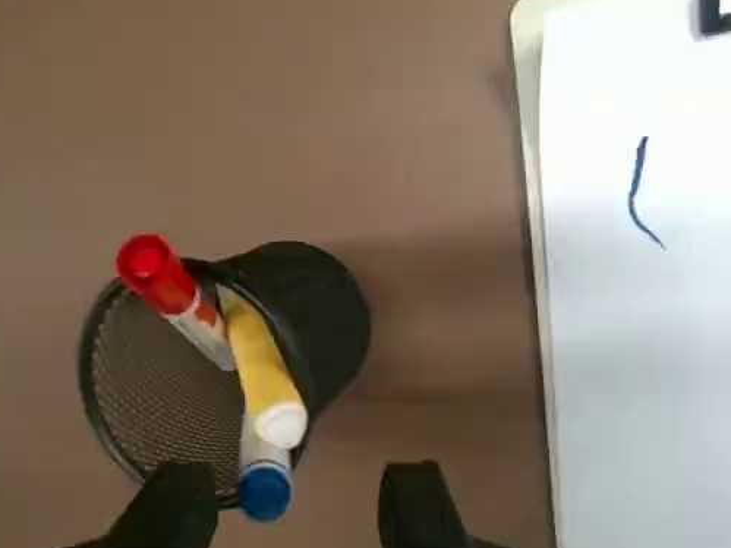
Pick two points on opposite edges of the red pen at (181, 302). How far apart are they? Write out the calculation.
True size: about 1.4 cm
Endpoints: (166, 318), (198, 286)
Apparent size = sqrt((198 - 166)^2 + (318 - 286)^2) = 45 px
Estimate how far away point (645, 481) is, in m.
0.24
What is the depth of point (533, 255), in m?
0.24
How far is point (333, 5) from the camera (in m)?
0.24
